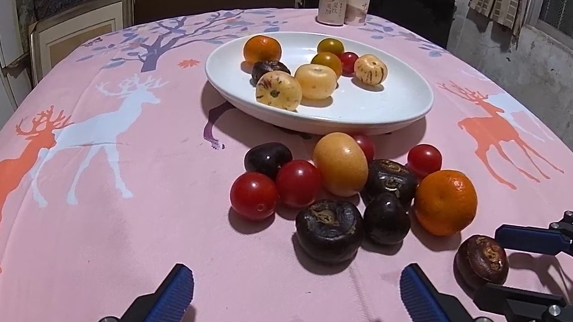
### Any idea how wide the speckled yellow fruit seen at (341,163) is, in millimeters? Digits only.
32

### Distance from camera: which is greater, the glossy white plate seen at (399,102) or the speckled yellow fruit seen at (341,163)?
glossy white plate

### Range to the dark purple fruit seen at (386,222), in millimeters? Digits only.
161

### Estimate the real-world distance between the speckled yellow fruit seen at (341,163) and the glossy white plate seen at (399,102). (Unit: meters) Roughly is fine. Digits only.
0.17

